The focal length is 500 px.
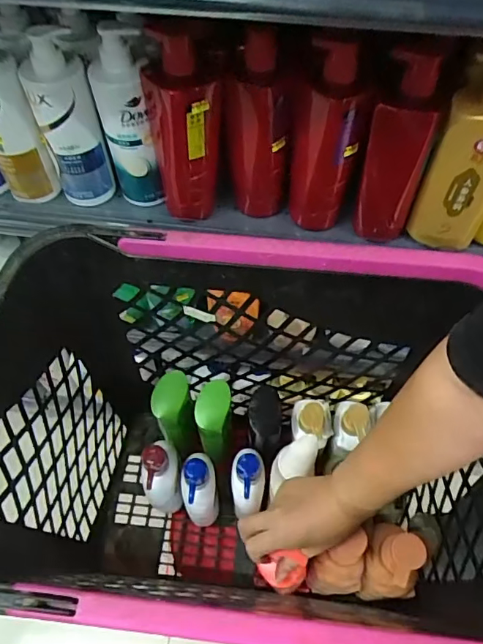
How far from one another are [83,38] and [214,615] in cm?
58.8

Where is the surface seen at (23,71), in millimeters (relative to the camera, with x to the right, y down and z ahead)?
(-242, -278, 550)

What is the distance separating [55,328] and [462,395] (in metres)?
0.528

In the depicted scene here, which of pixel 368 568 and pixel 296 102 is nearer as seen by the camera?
pixel 296 102

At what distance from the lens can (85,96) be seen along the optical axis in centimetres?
58.2

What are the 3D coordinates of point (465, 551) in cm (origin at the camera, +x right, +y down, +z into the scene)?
(25.2, 25.8, 55.8)

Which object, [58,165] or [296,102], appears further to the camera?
[58,165]

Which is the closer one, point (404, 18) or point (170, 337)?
point (404, 18)

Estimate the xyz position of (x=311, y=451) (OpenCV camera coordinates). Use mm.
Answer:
(86, 159, 607)

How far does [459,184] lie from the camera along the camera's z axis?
0.570 meters

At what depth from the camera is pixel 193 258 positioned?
54.9cm

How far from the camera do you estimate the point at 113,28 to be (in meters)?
0.517

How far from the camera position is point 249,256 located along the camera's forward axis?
54.0cm

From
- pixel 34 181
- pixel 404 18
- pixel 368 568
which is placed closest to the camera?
pixel 404 18

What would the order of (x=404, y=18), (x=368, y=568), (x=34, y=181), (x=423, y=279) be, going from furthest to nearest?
(x=34, y=181) > (x=368, y=568) > (x=423, y=279) > (x=404, y=18)

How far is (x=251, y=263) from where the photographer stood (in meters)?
0.549

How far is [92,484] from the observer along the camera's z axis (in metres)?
0.746

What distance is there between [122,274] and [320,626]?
407mm

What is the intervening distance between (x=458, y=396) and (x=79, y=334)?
0.508 meters

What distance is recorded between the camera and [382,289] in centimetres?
55.9

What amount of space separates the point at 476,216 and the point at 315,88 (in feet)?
0.846

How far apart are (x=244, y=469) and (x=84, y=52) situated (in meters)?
0.544

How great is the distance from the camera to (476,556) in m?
0.531
